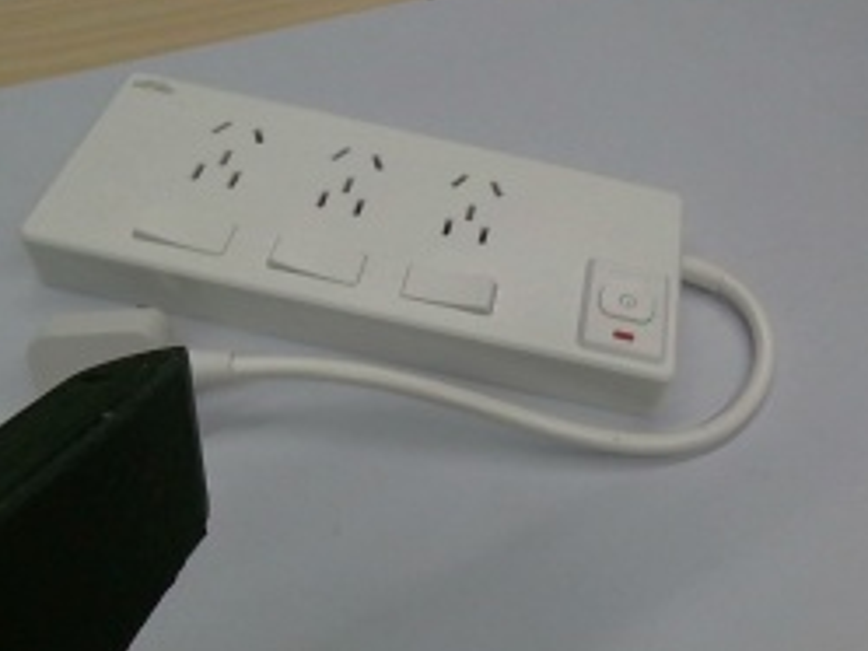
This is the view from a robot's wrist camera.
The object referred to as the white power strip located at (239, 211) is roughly 0.211 meters long.
